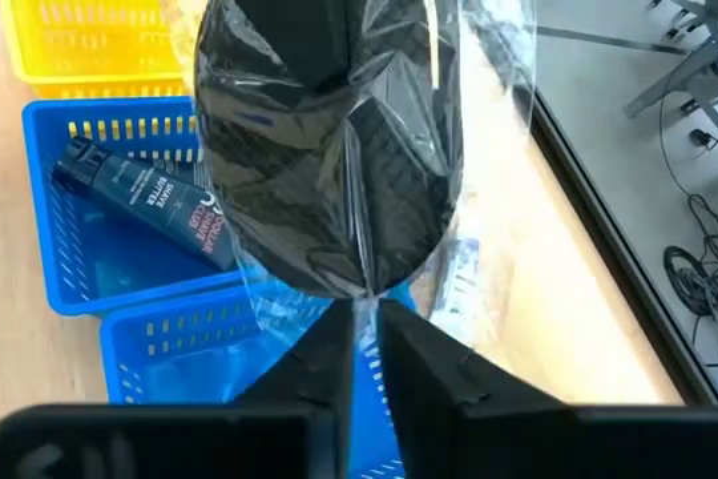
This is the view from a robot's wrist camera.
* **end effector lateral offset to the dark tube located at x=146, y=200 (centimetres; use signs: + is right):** -9.7
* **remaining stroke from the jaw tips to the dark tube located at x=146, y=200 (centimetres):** 11.2
